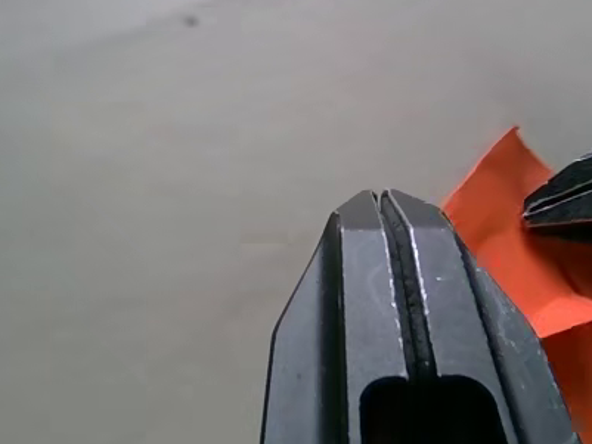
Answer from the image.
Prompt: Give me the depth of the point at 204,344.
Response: Looks like 4.8 inches.

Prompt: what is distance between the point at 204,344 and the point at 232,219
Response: That's roughly 1.2 inches.

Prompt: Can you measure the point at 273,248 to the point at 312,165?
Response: The distance is about 1.1 inches.

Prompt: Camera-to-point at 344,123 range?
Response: 6.4 inches.

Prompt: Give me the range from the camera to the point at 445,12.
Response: About 8.0 inches from the camera.

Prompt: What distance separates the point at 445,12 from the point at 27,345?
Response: It comes to 6.7 inches.

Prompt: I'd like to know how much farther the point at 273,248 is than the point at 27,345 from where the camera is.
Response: 0.9 inches.

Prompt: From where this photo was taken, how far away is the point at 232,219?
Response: It's 5.5 inches away.

